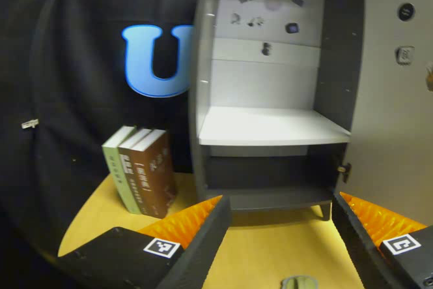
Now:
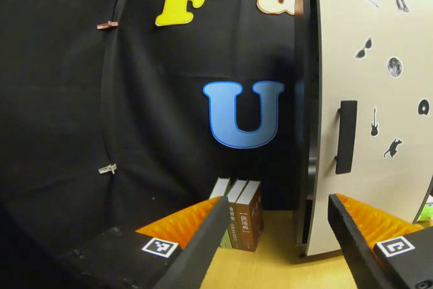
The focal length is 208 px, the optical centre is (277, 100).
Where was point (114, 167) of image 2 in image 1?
[35, 122]
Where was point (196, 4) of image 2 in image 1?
out of view
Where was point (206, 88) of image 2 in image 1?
[126, 31]
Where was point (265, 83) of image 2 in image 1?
[185, 27]
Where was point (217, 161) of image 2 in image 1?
[131, 111]
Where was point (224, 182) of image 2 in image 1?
[127, 130]
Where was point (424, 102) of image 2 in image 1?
moved
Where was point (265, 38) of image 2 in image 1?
out of view
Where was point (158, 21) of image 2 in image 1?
out of view
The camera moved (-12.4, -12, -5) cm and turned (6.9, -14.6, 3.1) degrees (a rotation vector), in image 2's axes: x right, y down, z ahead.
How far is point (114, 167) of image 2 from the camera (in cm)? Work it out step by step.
Same point in image 1: (35, 122)
Lens distortion: too large to triangulate
Depth ≈ 66.1 cm
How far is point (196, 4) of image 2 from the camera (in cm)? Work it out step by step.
Same point in image 1: out of view, so can't triangulate
Depth ≈ 77.0 cm
